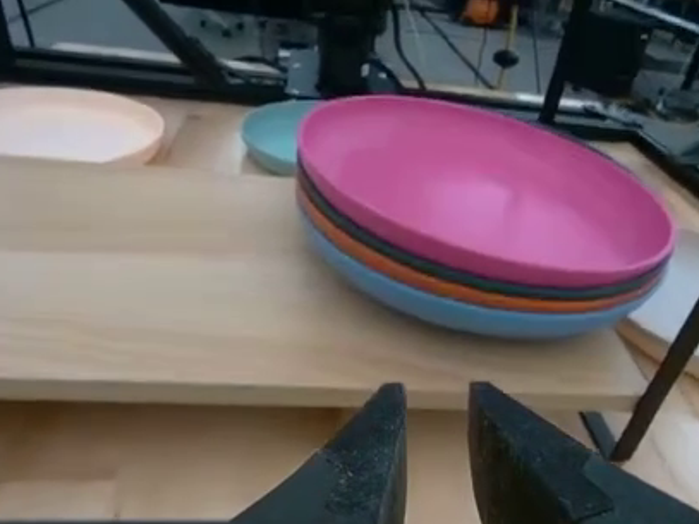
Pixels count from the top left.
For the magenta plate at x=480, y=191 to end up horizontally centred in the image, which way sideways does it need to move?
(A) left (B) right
(A)
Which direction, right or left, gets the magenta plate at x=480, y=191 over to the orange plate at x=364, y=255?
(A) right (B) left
(B)
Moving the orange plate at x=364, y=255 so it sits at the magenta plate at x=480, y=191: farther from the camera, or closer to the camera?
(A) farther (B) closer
(A)
